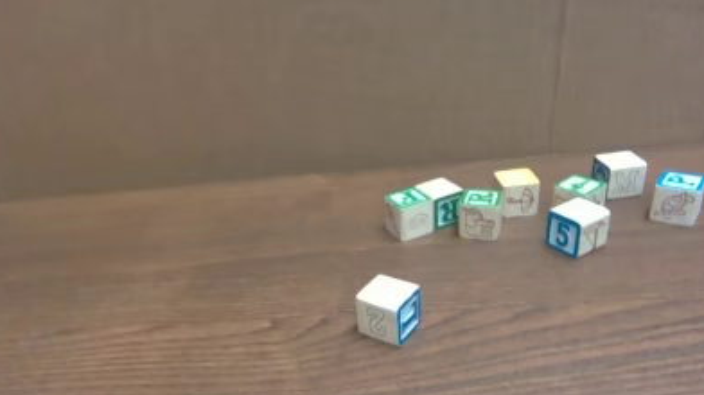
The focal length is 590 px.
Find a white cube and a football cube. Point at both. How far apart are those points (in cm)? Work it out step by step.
White cube: pixel (390, 306), depth ≈ 35.4 cm
Football cube: pixel (577, 218), depth ≈ 41.2 cm
Difference across the image ≈ 15.3 cm
Depth difference = 41.2 - 35.4 = 5.8 cm
Straight-line distance = √(difference across the image² + depth difference²) = √(15.3² + 5.8²) = 16.4 cm
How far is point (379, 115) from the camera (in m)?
0.595
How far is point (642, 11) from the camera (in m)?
0.513
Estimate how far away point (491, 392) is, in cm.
32.1
